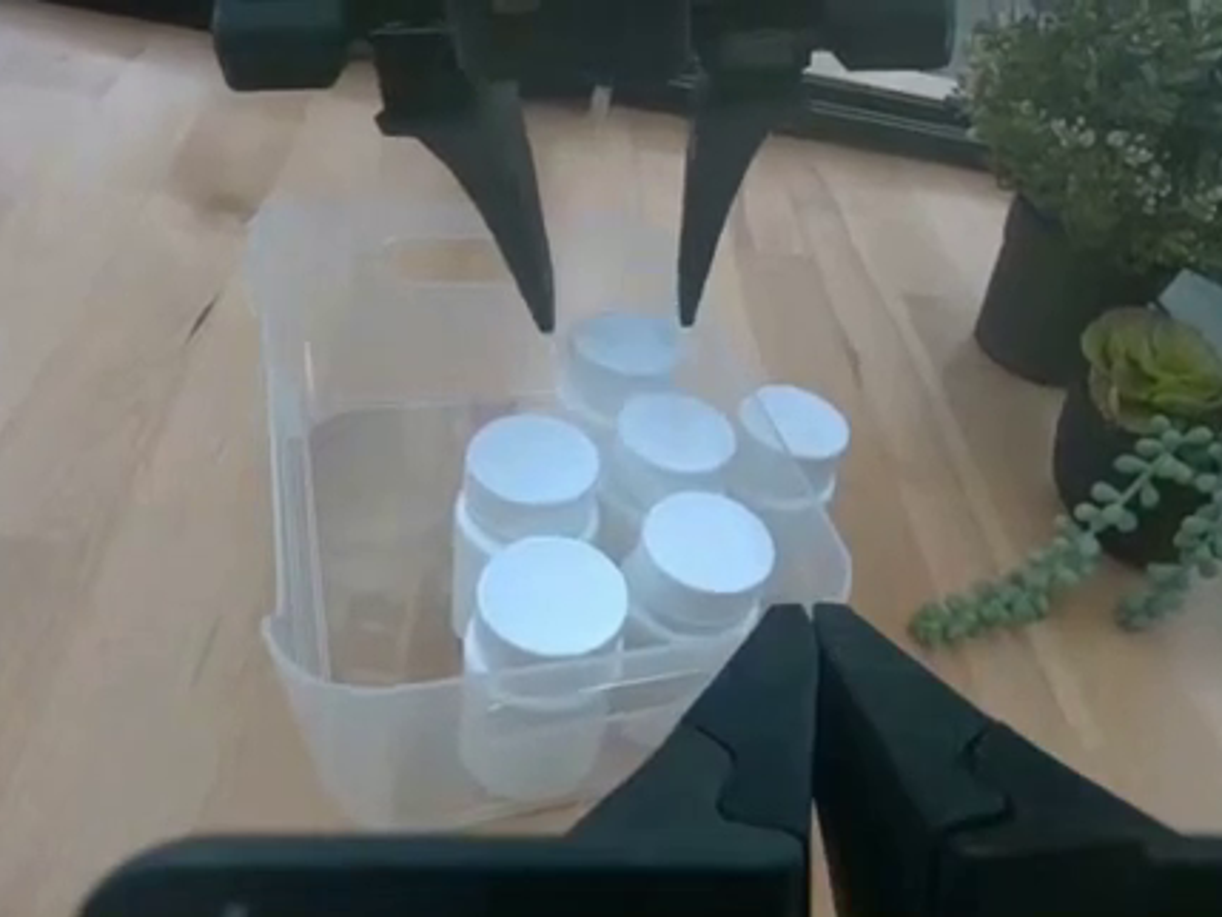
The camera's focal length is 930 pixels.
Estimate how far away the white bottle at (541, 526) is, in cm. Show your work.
Actual size ≈ 3.8 cm
Edge pixels: (453, 523), (596, 529)
Size in the image = √((596 − 453)² + (529 − 523)²) = 143 px
Distance from the camera = focal length × actual size / size in the image = 930 × 3.8 / 143 = 24.7 cm
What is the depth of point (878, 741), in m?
0.07
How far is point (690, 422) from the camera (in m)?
0.28
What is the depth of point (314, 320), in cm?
33.1
